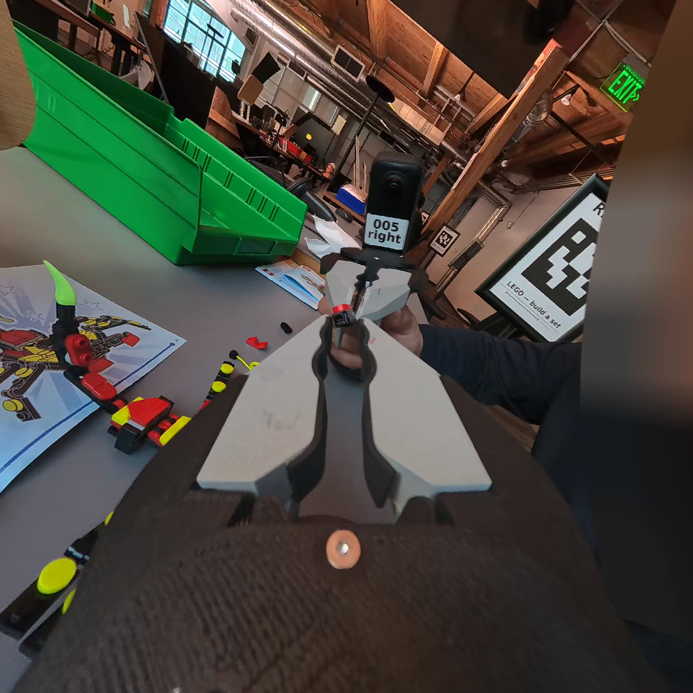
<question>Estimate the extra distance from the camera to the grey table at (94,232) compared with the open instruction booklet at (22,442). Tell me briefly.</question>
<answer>By about 15.1cm.</answer>
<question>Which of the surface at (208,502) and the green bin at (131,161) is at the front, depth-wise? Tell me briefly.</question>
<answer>The nearer one is the surface at (208,502).</answer>
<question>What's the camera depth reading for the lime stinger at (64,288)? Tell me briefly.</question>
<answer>It's about 12.2cm away.</answer>
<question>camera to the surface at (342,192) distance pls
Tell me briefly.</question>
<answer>About 260.6cm.</answer>
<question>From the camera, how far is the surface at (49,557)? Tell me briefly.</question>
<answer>About 10.4cm from the camera.</answer>
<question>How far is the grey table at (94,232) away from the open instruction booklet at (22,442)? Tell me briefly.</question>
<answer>About 23.3cm, straight-line.</answer>
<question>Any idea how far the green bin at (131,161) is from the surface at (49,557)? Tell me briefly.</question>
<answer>Roughly 31.6cm in a straight line.</answer>
